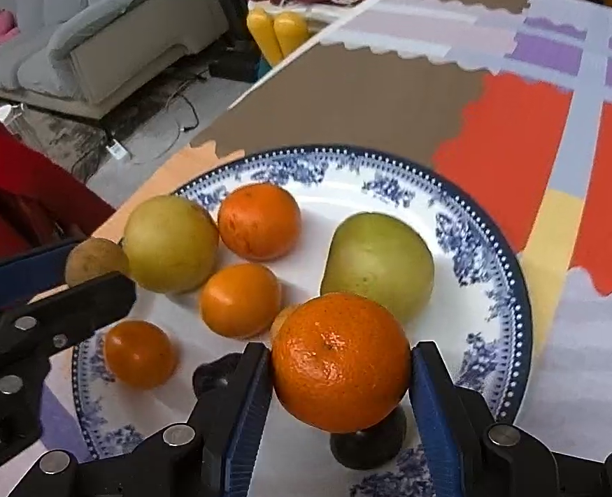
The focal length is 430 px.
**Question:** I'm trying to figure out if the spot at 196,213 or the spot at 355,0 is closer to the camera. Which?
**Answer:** the spot at 196,213

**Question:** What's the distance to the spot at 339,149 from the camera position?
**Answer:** 25 centimeters

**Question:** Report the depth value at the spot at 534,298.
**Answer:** 18 centimeters

